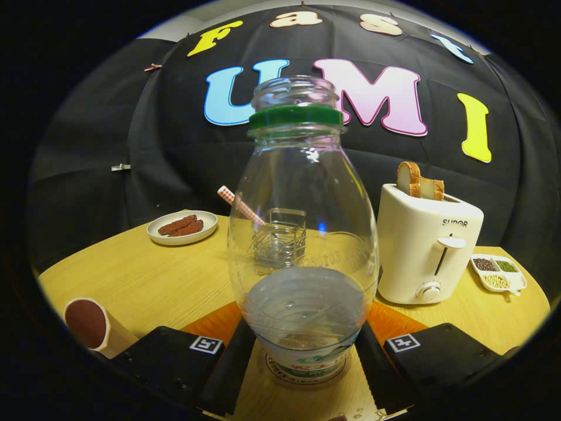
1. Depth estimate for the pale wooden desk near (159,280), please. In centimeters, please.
26 centimeters
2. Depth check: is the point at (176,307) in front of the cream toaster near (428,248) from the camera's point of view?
no
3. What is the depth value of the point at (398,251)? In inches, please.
7 inches
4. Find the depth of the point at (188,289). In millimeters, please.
247 millimeters
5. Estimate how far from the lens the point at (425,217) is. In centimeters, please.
15 centimeters
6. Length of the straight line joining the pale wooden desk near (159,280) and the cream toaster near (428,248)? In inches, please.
16 inches
